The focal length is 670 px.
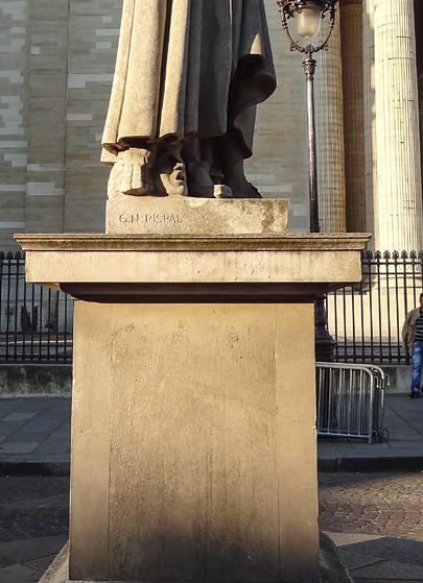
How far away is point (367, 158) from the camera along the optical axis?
709 inches

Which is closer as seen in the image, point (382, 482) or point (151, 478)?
point (151, 478)

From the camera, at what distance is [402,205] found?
53.8ft

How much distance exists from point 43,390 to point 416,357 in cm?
637

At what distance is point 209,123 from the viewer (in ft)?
11.1

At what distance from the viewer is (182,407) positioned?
310 centimetres

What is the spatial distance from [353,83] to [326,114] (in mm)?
4767

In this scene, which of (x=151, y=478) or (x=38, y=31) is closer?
(x=151, y=478)

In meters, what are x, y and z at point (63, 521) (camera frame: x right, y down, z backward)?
(-1.24, 1.90, -5.73)

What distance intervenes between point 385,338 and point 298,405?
487 inches

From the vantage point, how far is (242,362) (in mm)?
3103

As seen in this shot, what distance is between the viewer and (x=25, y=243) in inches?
116

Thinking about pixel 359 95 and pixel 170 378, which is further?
pixel 359 95

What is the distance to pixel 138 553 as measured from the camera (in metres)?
3.07

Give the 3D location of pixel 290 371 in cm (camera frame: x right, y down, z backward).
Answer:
(36, 36, -310)

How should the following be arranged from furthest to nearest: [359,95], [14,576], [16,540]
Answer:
[359,95] → [16,540] → [14,576]

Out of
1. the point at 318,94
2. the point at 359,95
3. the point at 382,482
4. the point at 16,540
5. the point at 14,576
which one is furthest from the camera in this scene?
the point at 359,95

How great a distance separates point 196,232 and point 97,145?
54.6 feet

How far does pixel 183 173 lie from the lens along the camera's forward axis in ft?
10.8

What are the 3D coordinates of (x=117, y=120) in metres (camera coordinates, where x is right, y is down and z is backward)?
(-0.49, -0.90, -3.41)

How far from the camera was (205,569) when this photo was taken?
3054 mm

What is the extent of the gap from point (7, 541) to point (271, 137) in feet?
53.4

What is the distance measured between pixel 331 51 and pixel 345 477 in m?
14.5
